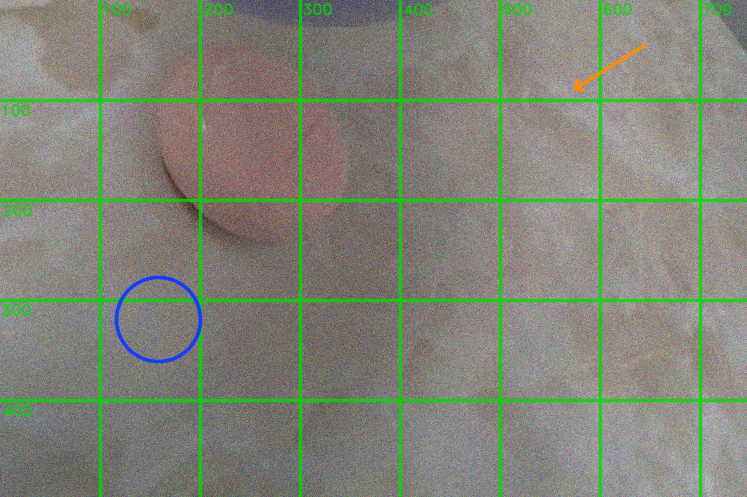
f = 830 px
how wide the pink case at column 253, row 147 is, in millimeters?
49 millimeters.
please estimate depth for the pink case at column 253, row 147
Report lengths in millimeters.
184 millimeters.
